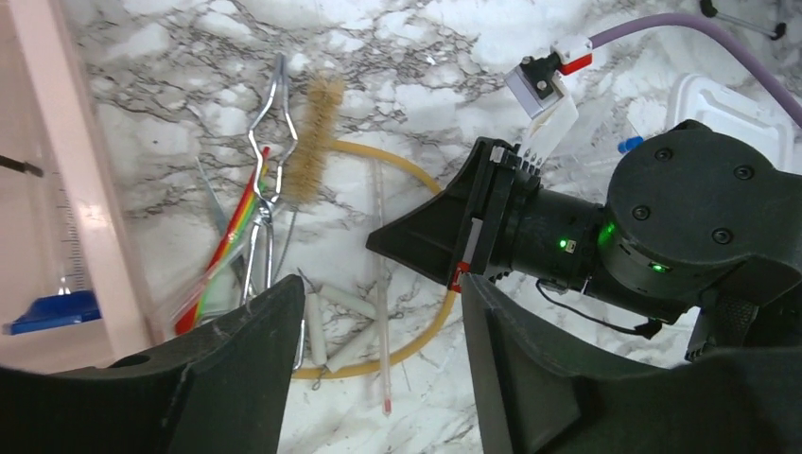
**Question:** If the picture were gradually cropped from its right side, which of the rainbow strip at x=227, y=241 or the blue-based vial at x=52, y=312 would survive longer?
**Answer:** the blue-based vial

**Question:** Using the usual image convention with the origin at the top-left corner, which has a greater row index: the rainbow strip at x=227, y=241 or the blue-based vial at x=52, y=312?
**Answer:** the blue-based vial

**Question:** In a coordinate system for this image where y increases upward, would the rainbow strip at x=227, y=241 get a higher y value than the bristle brush at x=312, y=142?
**Answer:** no

**Question:** To slide the blue-based vial at x=52, y=312 away from the centre of the photo, which side of it should I push, right or left?
**Answer:** right

**Question:** Plotting raw top-origin pixel (x, y) centers on a standard y-up chart, which point sits nearer the chart's bottom, the blue-based vial at x=52, y=312 or the bristle brush at x=312, y=142?
**Answer:** the bristle brush

